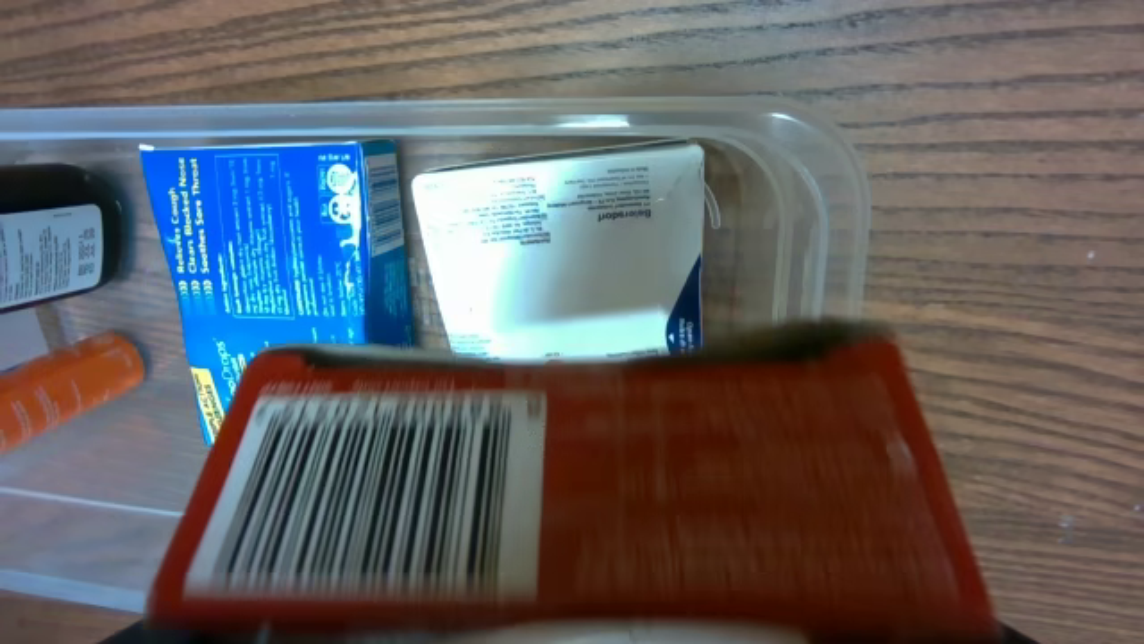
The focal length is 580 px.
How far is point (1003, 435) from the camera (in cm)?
20.0
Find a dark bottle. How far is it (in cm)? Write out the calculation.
Position in the image: (61, 213)
Edges: (61, 165), (61, 296)
Apparent size = 296 − 165 = 131 px
True size ≈ 4.9 cm
Depth = focal length × true size / apparent size = 580 × 4.9 / 131 = 21.7 cm
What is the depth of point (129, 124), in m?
0.228
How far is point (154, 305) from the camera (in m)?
0.254
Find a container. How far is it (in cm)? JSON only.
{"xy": [97, 482], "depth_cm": 29.6}
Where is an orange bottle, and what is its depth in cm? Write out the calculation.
Position in the image: (84, 374)
Edges: (47, 356), (76, 416)
Apparent size = √((76 − 47)² + (416 − 356)²) = 67 px
True size ≈ 2.6 cm
Depth = focal length × true size / apparent size = 580 × 2.6 / 67 = 22.5 cm
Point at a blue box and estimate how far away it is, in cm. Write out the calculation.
Position in the image: (276, 213)
Edges: (177, 295), (402, 243)
Apparent size = √((402 − 177)² + (295 − 243)²) = 231 px
True size ≈ 8.1 cm
Depth = focal length × true size / apparent size = 580 × 8.1 / 231 = 20.3 cm
